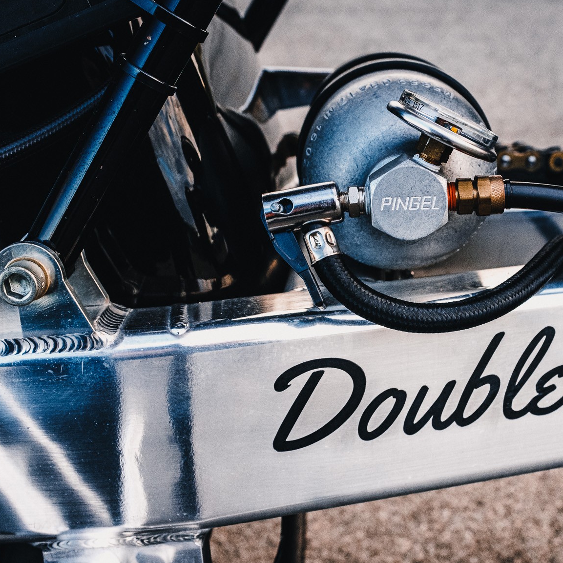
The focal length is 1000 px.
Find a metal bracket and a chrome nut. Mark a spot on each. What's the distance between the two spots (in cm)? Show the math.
Metal bracket: pixel (42, 306), depth ~ 35.6 cm
Chrome nut: pixel (406, 198), depth ~ 35.8 cm
Gap across the image ~ 13.5 cm
Depth gap = 35.8 - 35.6 = 0.2 cm
Total distance = sqrt(gap across the image**2 + depth gap**2) = sqrt(13.5**2 + 0.2**2) = 13.5 cm
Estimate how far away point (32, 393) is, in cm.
35.6
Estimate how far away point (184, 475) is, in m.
0.371
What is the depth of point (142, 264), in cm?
40.4
